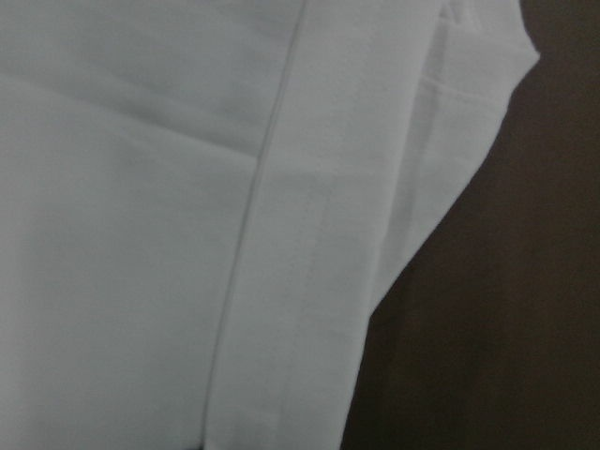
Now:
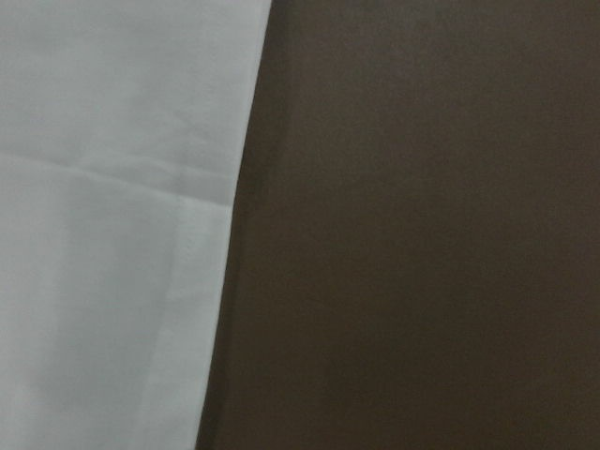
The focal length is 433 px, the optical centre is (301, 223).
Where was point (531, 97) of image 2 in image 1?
out of view
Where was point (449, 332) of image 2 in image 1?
out of view
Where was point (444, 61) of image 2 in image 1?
out of view
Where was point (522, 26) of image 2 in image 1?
out of view
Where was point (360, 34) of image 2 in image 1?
out of view
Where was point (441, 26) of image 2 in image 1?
out of view
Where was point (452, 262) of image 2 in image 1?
out of view
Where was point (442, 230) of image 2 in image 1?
out of view
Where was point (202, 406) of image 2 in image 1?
out of view
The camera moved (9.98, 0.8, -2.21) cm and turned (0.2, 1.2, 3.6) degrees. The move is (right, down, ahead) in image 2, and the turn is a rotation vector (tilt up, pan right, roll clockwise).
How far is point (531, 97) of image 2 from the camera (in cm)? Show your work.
Match in image 1: out of view, so can't triangulate
Depth by eye: about 20.3 cm
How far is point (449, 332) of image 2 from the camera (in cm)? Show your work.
Match in image 1: out of view, so can't triangulate
Depth by eye: about 19.1 cm
